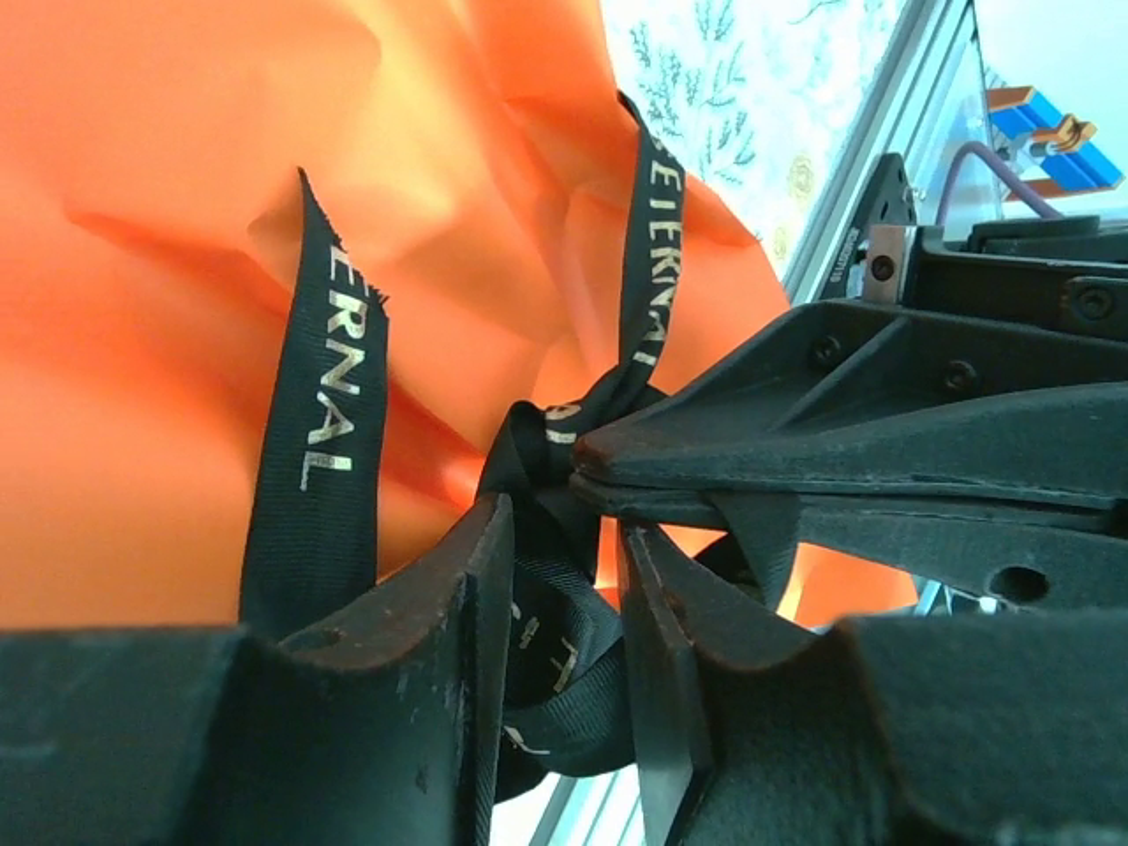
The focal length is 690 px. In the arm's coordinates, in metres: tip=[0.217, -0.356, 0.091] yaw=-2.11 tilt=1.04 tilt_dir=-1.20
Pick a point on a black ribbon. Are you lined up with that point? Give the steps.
Black ribbon: at (326, 408)
Spot straight below the gripper: (563, 511)
Gap right in the image ≈ -0.042 m
Gap up in the image ≈ 0.024 m
Image right, in the arm's axes = (cos(yaw), sin(yaw)) = (cos(-2.11), sin(-2.11)) = (-0.513, -0.858)
Image up, in the arm's axes = (-sin(yaw), cos(yaw)) = (0.858, -0.513)
Move = gap right × image right + gap up × image up = -0.042 × (-0.513, -0.858) + 0.024 × (0.858, -0.513) = (0.042, 0.024) m
Goal = tip + move = (0.217, -0.356) + (0.042, 0.024) = (0.259, -0.332) m
Distance to move = √(0.042² + 0.024²) = 0.048 m
Lined up (within 0.02 m)? 0.048 ≥ 0.02, so no
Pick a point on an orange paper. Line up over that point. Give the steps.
Orange paper: at (159, 265)
Spot straight below the gripper: (563, 511)
Gap right in the image ≈ -0.065 m
Gap up in the image ≈ 0.050 m
Image right, in the arm's axes = (cos(yaw), sin(yaw)) = (cos(-2.11), sin(-2.11)) = (-0.513, -0.858)
Image up, in the arm's axes = (-sin(yaw), cos(yaw)) = (0.858, -0.513)
Move = gap right × image right + gap up × image up = -0.065 × (-0.513, -0.858) + 0.050 × (0.858, -0.513) = (0.076, 0.030) m
Goal = tip + move = (0.217, -0.356) + (0.076, 0.030) = (0.293, -0.326) m
Distance to move = √(0.076² + 0.030²) = 0.082 m
Already lined up (within 0.02 m)? 0.082 ≥ 0.02, so no
